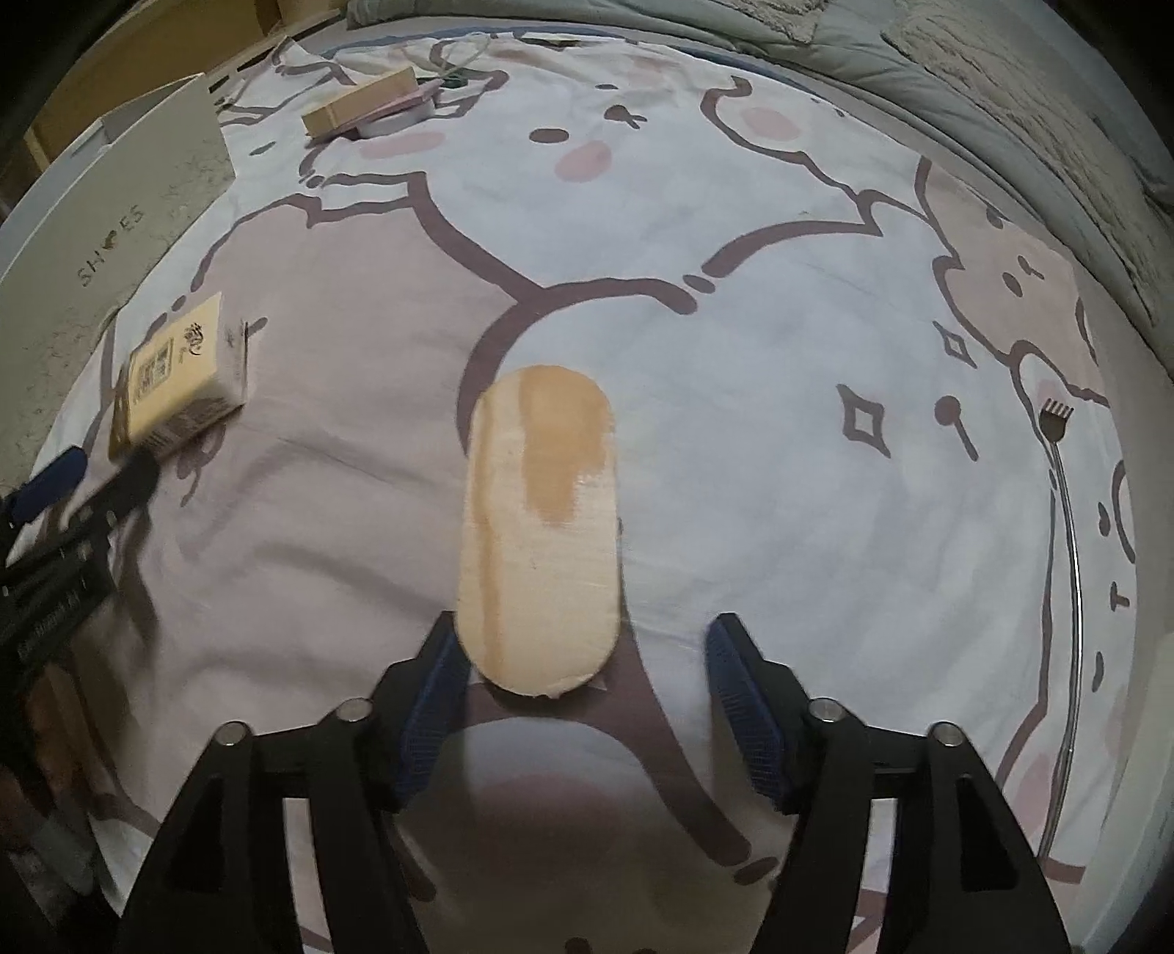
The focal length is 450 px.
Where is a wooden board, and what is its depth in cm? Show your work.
Position in the image: (540, 528)
Edge pixels: (462, 528), (619, 535)
Size in the image = sqrt((619 - 462)^2 + (535 - 528)^2) = 157 px
Actual size ≈ 3.8 cm
Depth = focal length * actual size / size in the image = 450 * 3.8 / 157 = 10.9 cm
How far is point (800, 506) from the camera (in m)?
0.138
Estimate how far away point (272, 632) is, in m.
0.111
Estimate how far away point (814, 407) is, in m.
0.151
